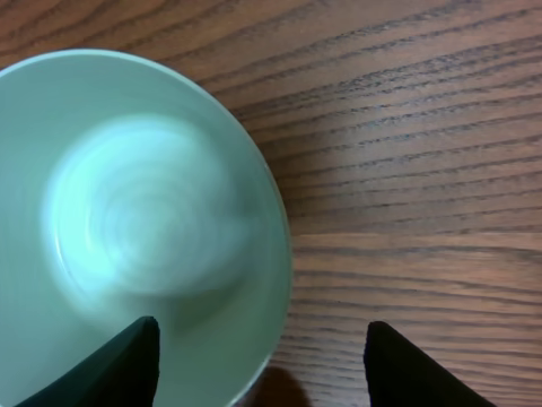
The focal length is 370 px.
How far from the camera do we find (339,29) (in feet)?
0.454

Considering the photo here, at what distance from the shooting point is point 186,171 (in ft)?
0.485

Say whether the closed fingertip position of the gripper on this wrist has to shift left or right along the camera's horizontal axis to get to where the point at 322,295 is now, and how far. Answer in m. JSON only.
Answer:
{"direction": "right", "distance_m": 0.023}

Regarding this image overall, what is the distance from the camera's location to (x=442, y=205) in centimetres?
14.1

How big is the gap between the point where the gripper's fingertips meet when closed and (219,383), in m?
0.034

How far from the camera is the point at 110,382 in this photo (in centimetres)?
6.6

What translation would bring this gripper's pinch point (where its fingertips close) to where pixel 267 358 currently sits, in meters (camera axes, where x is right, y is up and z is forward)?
(0.001, -0.010, 0.009)

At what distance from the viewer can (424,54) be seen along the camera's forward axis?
5.35 inches

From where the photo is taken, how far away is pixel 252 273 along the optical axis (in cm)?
14.4

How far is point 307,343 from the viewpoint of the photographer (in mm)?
152

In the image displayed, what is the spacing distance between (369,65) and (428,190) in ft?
0.172

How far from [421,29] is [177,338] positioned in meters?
0.152

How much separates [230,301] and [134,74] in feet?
0.295

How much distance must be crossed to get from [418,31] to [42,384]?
0.606 ft

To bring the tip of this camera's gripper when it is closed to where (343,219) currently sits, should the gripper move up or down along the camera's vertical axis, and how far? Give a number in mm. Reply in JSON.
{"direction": "up", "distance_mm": 28}

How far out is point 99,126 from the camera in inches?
5.54

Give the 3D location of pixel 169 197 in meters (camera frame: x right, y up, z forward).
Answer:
(-0.041, 0.003, 0.150)

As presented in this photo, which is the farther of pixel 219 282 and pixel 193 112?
pixel 219 282

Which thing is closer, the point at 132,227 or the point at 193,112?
the point at 193,112

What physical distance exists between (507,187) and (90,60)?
0.148 m

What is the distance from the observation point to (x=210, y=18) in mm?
143

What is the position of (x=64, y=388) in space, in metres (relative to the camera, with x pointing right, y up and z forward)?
(-0.034, -0.030, 0.059)

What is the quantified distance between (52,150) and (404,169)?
135 mm

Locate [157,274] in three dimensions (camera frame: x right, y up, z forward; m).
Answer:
(-0.048, -0.030, 0.155)
